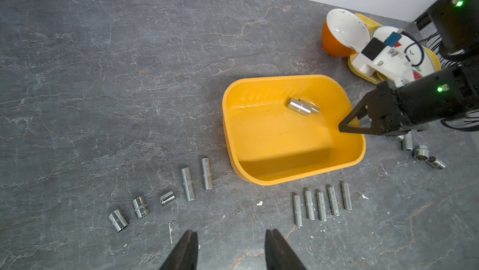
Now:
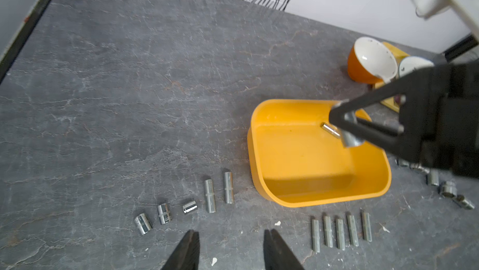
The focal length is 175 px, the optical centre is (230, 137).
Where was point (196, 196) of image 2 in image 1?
[173, 186]
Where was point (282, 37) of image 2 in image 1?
[254, 15]
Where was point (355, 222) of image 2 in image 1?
[335, 193]
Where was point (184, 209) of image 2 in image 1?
[161, 201]
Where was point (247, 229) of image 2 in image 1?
[228, 213]
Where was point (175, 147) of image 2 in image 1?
[147, 139]
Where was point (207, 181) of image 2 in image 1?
[183, 170]
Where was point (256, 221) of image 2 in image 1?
[238, 204]
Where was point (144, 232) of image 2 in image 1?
[120, 228]
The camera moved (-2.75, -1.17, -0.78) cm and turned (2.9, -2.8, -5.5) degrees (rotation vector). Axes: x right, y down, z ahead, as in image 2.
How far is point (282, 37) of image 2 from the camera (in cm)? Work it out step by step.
In image 1: (254, 15)
Lens distortion: small, but non-square pixels can throw off triangulation
Depth by eye ≈ 45.8 cm
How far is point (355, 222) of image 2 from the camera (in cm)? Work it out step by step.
In image 1: (335, 193)
Lens distortion: small, but non-square pixels can throw off triangulation
Depth by eye ≈ 32.7 cm
